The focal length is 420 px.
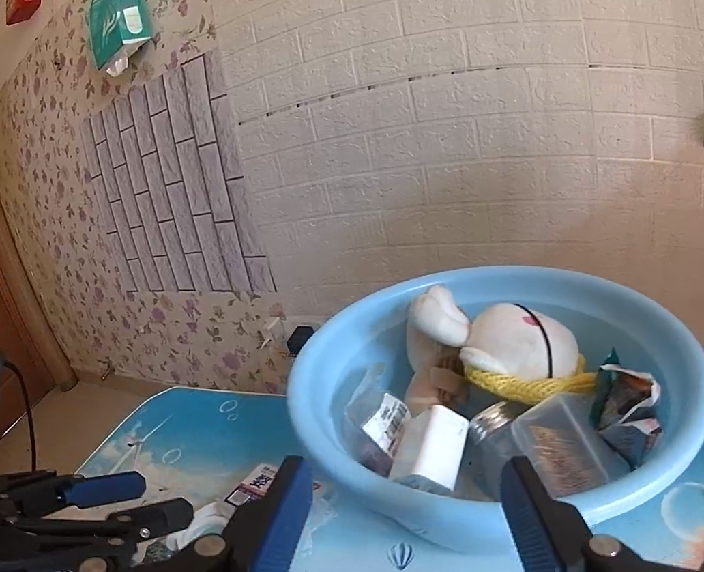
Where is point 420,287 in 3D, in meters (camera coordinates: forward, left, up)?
(0.342, -0.056, -0.001)

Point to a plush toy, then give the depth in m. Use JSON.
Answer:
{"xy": [508, 337], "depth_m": 0.237}

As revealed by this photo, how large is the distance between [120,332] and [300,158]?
42.64 inches

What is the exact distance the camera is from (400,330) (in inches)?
13.09

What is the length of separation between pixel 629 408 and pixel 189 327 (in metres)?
1.222

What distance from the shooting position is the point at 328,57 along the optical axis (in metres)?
0.695

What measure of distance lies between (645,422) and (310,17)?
0.802 m

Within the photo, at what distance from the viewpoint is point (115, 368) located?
160.4 centimetres

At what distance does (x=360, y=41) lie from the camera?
0.659 meters

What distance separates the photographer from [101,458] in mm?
366

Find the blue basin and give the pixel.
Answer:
(493, 512)

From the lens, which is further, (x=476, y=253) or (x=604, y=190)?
(x=476, y=253)

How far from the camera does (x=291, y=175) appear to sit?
32.97 inches

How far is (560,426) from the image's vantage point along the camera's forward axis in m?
0.178

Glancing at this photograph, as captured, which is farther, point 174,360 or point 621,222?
point 174,360

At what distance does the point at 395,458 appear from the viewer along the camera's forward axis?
0.216 metres

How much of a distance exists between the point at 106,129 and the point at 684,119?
1.349 m

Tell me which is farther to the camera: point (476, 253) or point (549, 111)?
point (476, 253)

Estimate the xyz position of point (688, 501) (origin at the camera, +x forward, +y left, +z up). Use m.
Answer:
(0.177, -0.216, -0.131)
